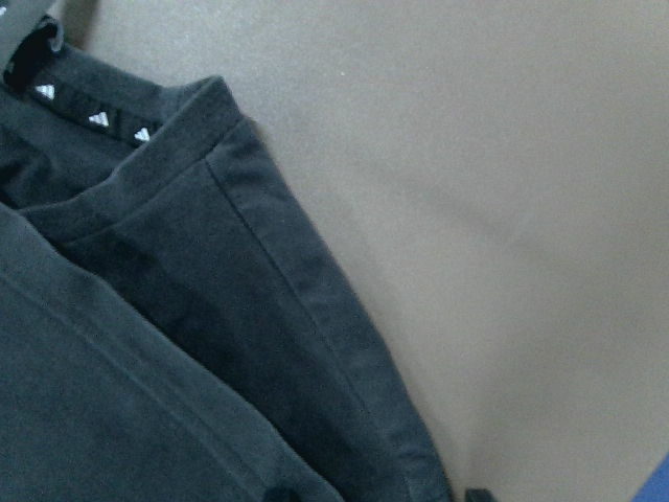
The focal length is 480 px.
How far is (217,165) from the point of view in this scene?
0.522 ft

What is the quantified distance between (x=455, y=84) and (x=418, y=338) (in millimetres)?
85

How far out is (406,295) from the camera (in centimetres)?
15.7

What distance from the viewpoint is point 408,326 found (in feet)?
0.513

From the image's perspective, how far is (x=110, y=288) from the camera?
161 millimetres

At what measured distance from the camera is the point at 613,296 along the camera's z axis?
150mm

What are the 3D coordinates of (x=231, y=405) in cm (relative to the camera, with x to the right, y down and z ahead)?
(-3.3, 5.0, 15.4)

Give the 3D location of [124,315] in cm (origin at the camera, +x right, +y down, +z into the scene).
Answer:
(-6.9, 2.2, 15.9)

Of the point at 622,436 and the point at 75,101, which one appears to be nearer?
the point at 622,436

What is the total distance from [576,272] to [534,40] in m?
0.077

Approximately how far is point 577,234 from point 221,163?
4.60 inches

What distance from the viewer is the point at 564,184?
0.507 ft

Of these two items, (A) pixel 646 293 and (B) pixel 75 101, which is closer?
(A) pixel 646 293

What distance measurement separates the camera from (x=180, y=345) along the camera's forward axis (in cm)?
16.1

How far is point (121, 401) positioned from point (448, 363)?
106 millimetres

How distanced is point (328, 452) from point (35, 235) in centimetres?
12.2

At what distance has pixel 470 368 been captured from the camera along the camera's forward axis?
6.02 inches

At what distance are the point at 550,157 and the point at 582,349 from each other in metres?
0.062

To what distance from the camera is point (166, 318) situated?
16.2cm

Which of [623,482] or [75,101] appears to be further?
[75,101]

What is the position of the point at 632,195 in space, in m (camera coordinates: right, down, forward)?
(0.094, -0.017, 0.152)
